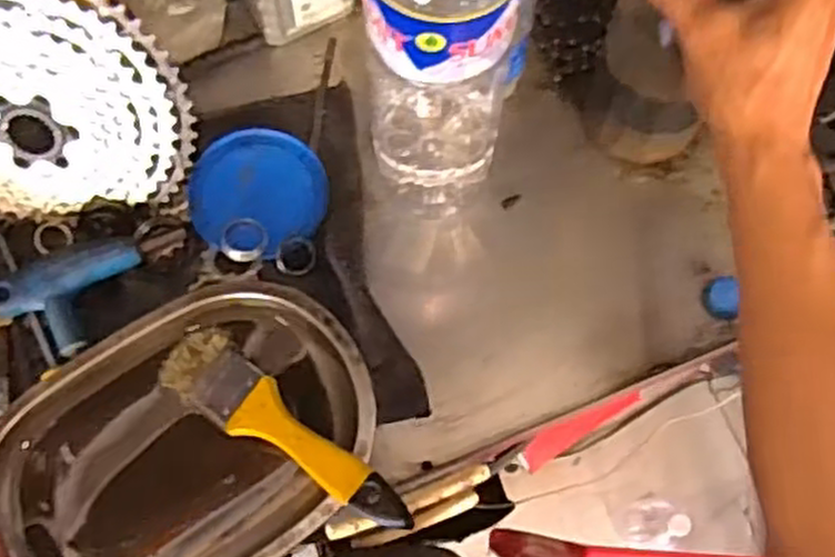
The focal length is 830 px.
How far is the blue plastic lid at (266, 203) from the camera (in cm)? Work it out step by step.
Opposite edges: (186, 193), (328, 193)
True span parallel to the image plane ≈ 10.8 cm
Span in pixels = 328 - 186 = 142 px
Distance from the camera = focal length * true span / span in pixels = 830 * 10.8 / 142 = 63.1 cm
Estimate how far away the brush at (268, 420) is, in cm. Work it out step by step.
Opposite edges: (176, 344), (410, 528)
True span parallel to the image plane ≈ 15.6 cm
Span in pixels = sqrt((410 - 176)^2 + (528 - 344)^2) = 298 px
Distance from the camera = focal length * true span / span in pixels = 830 * 15.6 / 298 = 43.4 cm
